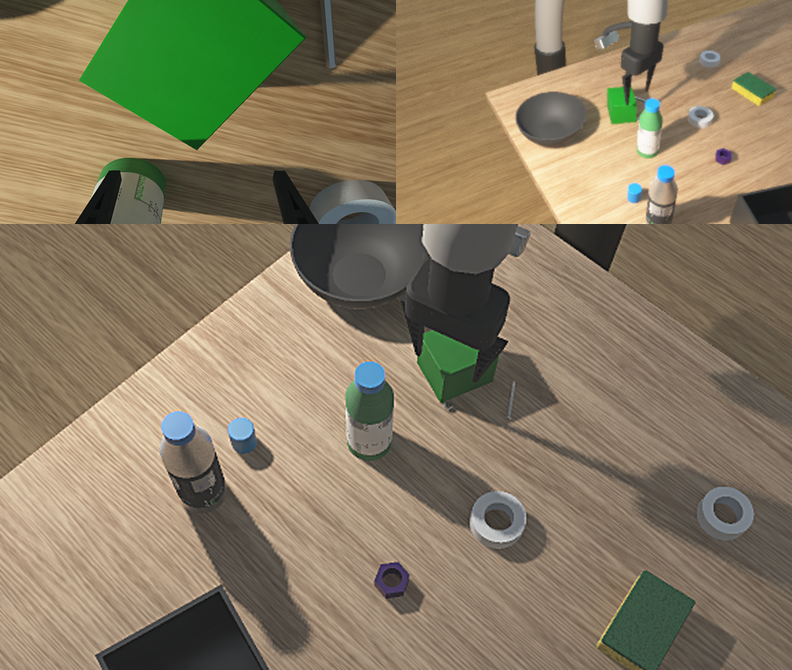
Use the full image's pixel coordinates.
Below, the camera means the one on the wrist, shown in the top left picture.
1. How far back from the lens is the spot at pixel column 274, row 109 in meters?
roughly 0.206 m
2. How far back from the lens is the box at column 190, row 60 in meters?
roughly 0.125 m
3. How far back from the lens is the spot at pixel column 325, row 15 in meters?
roughly 0.169 m
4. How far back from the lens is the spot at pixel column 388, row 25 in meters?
roughly 0.176 m
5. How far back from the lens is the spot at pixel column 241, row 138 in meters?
roughly 0.219 m
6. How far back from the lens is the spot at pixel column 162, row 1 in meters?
roughly 0.113 m
